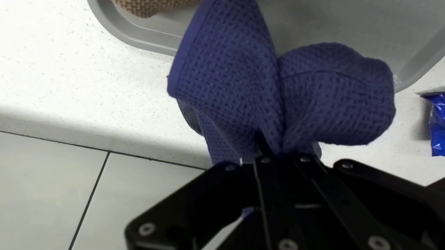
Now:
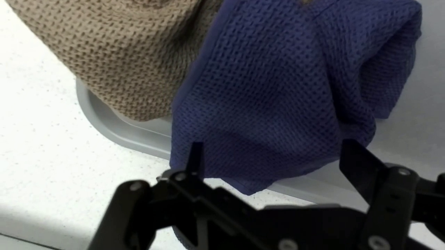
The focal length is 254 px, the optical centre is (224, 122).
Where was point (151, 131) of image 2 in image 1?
[157, 31]
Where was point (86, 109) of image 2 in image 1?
[97, 13]
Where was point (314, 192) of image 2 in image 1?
hidden
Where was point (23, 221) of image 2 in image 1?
[59, 126]
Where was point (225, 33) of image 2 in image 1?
out of view
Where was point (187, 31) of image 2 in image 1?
out of view
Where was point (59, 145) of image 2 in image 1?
[78, 52]
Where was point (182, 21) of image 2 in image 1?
out of view
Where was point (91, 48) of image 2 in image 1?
out of view
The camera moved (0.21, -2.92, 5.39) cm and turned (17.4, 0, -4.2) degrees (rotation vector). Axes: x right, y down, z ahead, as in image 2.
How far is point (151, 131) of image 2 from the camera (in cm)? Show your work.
Same point in image 1: (157, 31)
Lens distortion: small
Corrected for the turn = (157, 31) rotated by (-17.4, 0, 4.2) degrees = (165, 107)
Shift in y = 107 - 131 = -24 px
Pixels from centre = 107 - 122 = -15 px
Depth = (focal length * move down - pixels from centre * move ahead) / shift = (254 * (-2.92) - (-15) * 5.39) / (-24) = (-741.68 - (-80.85)) / (-24) = -660.83 / (-24) = 27.5 cm
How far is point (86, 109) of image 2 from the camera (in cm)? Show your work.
Same point in image 1: (97, 13)
Lens distortion: small
Corrected for the turn = (97, 13) rotated by (-17.4, 0, 4.2) degrees = (112, 88)
Shift in x = 112 - 86 = 26 px
Pixels from centre = 112 - 224 = -112 px
Depth = (focal length * move right - pixels from centre * move ahead) / shift = (254 * 0.21 - (-112) * 5.39) / 26 = (53.34 - (-603.68)) / 26 = 657.02 / 26 = 25.3 cm
